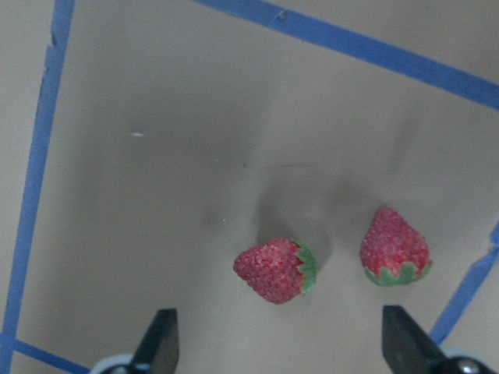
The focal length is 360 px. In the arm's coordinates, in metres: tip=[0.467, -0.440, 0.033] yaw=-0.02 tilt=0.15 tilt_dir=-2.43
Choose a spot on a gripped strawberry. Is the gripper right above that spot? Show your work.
Gripped strawberry: at (277, 268)
Going straight down, the gripper lands at: (279, 306)
Gap right in the image ≈ 0.000 m
Gap up in the image ≈ 0.019 m
Image right, in the arm's axes = (cos(yaw), sin(yaw)) = (cos(-0.02), sin(-0.02)) = (1.000, -0.020)
Image up, in the arm's axes = (-sin(yaw), cos(yaw)) = (0.020, 1.000)
Move = gap right * image right + gap up * image up = 0.000 * (1.000, -0.020) + 0.019 * (0.020, 1.000) = (0.000, 0.019) m
New position = tip + move = (0.467, -0.440) + (0.000, 0.019) = (0.467, -0.421) m
Distance to move = sqrt(0.000^2 + 0.019^2) = 0.019 m
Lined up (within 0.02 m)? 0.019 < 0.02, so yes
